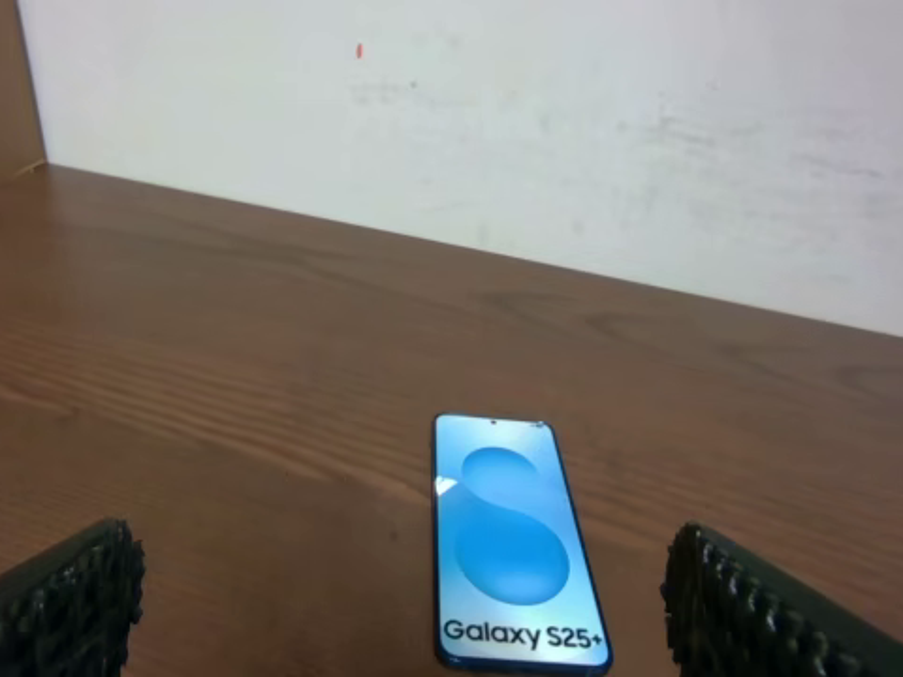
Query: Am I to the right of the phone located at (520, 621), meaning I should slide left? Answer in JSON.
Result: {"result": false}
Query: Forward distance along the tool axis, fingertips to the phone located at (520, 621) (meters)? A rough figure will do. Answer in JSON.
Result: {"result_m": 0.11}
